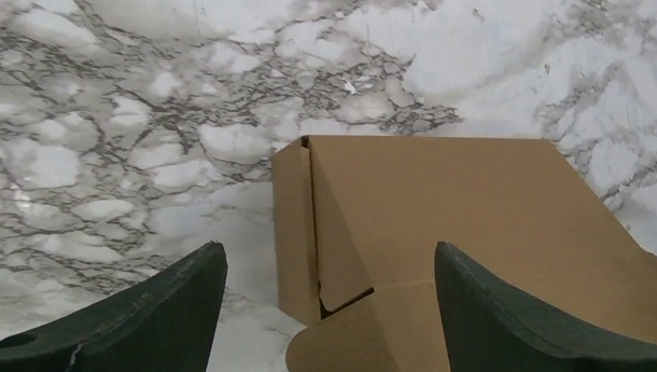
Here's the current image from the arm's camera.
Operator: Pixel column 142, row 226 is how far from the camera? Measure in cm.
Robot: 24.8 cm
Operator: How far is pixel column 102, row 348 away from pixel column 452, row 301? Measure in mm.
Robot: 82 mm
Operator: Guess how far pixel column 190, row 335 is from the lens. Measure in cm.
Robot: 11.5 cm
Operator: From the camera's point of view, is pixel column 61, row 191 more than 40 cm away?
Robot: no
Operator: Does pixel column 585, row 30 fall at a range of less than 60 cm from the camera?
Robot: yes
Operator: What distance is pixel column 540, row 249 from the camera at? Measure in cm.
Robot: 22.4 cm
